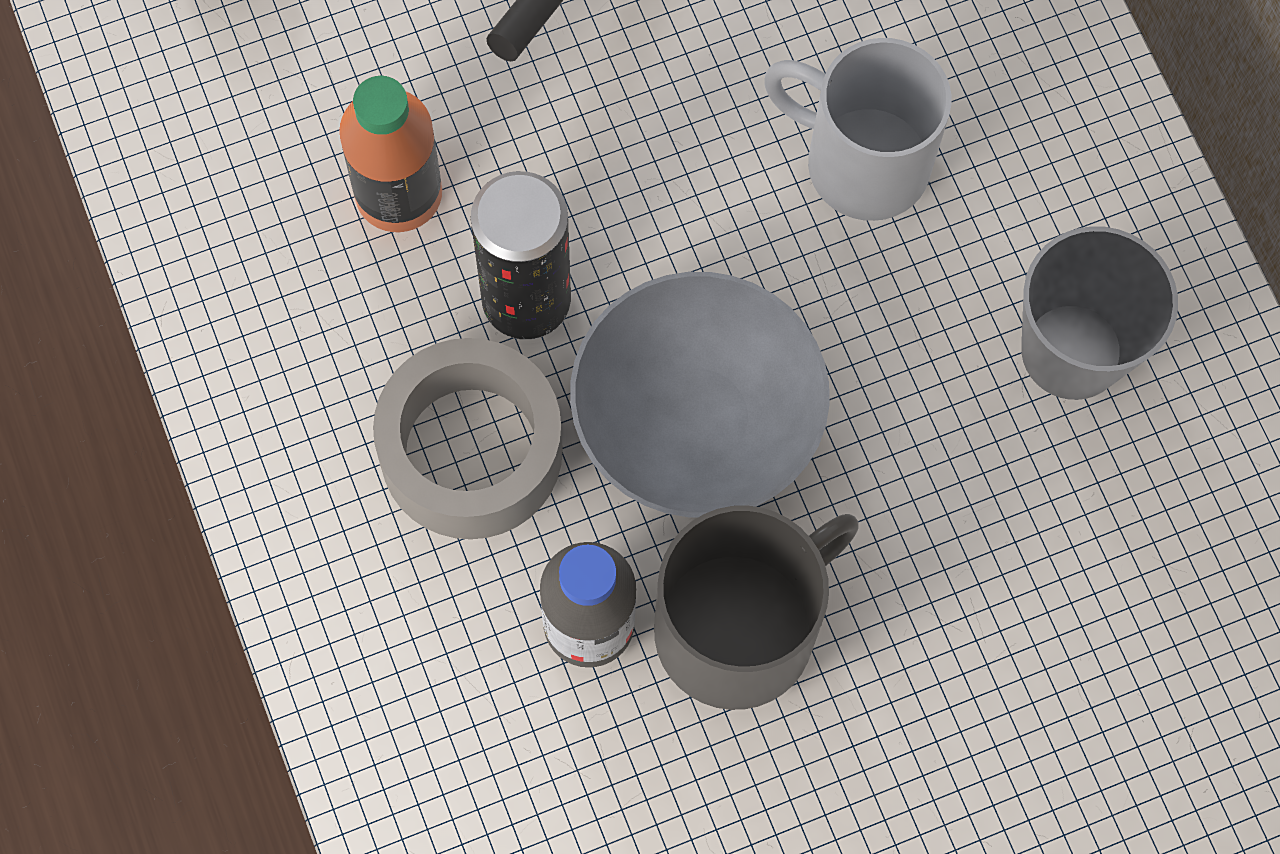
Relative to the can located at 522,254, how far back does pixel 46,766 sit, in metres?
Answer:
Looks like 0.71 metres.
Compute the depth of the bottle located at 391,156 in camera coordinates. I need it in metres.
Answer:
That's 1.40 metres.
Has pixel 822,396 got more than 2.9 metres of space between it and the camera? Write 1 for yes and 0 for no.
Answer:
0
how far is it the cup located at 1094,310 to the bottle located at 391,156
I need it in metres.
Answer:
Best guess: 0.43 metres.
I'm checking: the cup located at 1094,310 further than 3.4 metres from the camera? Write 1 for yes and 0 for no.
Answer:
0
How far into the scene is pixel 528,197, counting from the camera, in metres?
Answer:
Depth: 1.36 metres.
